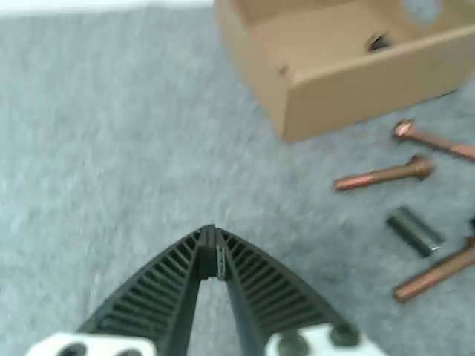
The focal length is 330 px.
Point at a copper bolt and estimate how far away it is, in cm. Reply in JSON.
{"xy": [419, 167], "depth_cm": 25.4}
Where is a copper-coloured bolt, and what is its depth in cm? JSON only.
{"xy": [404, 130], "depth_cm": 27.5}
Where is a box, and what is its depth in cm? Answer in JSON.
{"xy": [300, 52], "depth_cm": 35.7}
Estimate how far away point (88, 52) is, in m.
0.37
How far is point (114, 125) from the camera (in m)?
0.31
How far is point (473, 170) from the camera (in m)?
0.27
